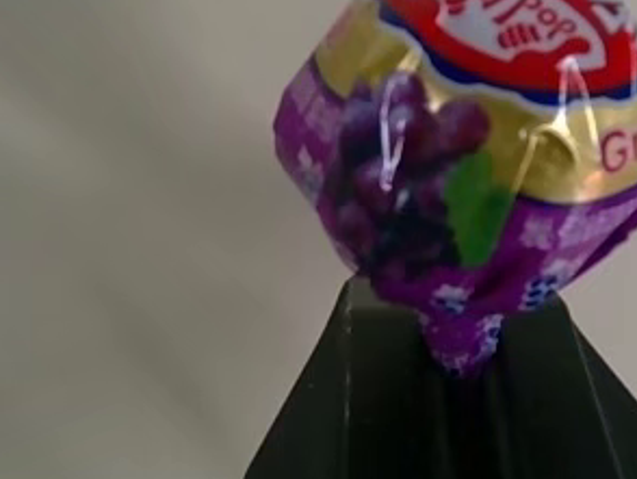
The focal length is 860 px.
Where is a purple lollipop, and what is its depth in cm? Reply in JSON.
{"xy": [475, 128], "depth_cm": 6.2}
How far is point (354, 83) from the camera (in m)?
0.065
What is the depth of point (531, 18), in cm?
6.5
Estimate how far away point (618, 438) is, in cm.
6.7
